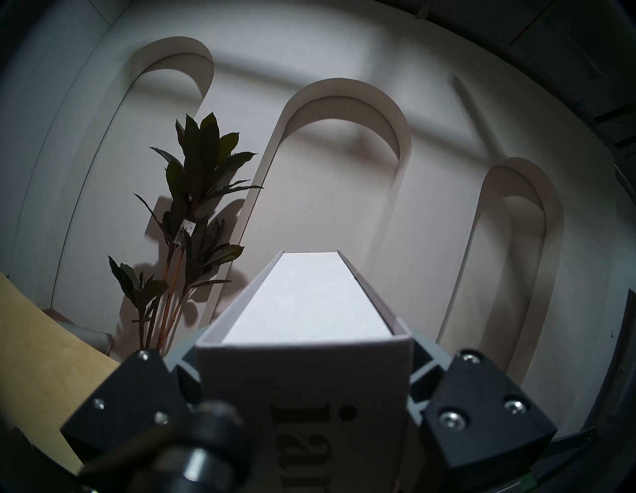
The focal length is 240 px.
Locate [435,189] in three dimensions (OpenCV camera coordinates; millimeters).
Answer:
(712, -325, 1373)

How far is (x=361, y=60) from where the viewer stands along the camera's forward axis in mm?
1407

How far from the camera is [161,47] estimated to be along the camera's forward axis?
141.7 cm

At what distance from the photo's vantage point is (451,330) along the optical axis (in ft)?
4.969

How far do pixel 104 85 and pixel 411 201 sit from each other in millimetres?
2211

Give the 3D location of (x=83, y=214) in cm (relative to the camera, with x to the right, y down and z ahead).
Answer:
(-164.8, -22.2, 145.2)

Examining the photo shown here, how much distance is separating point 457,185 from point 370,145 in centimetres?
60.6

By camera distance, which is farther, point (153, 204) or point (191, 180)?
point (153, 204)

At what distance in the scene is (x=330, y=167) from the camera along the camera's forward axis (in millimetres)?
1546

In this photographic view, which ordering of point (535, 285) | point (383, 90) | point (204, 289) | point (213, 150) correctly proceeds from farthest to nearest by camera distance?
point (535, 285), point (383, 90), point (204, 289), point (213, 150)

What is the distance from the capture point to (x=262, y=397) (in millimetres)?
60

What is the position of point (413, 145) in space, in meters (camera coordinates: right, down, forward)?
(0.590, -0.596, 1.385)

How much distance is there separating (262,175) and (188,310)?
2.939 ft

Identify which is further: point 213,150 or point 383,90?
point 383,90

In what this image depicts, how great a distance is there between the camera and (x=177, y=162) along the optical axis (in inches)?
40.55

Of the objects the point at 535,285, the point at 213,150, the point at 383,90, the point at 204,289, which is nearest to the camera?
the point at 213,150

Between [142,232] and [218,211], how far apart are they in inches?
23.98

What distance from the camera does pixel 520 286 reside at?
1553 mm

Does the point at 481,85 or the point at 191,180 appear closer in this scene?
the point at 191,180

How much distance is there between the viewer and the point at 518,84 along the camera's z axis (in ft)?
4.812

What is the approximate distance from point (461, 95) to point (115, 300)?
2679mm

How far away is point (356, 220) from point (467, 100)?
3.637ft

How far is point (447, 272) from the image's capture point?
4.418 feet
